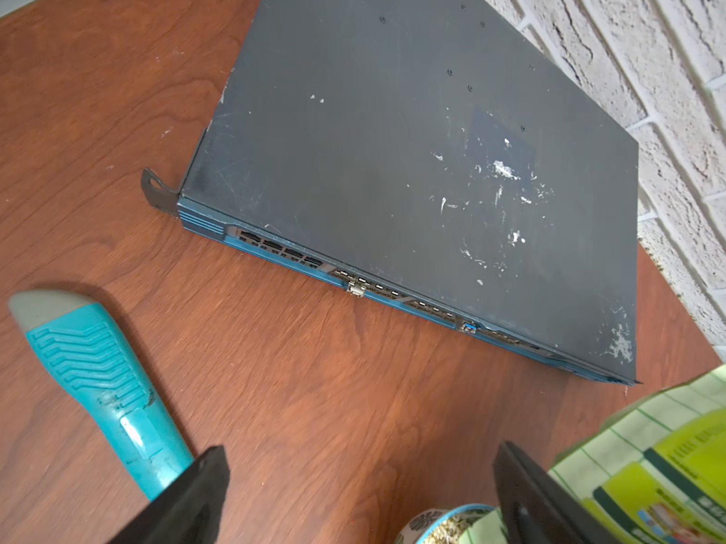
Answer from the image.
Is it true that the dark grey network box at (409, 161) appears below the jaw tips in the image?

no

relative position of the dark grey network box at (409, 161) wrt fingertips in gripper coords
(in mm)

34 mm right, 56 mm up and 183 mm forward

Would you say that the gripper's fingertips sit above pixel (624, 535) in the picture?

yes

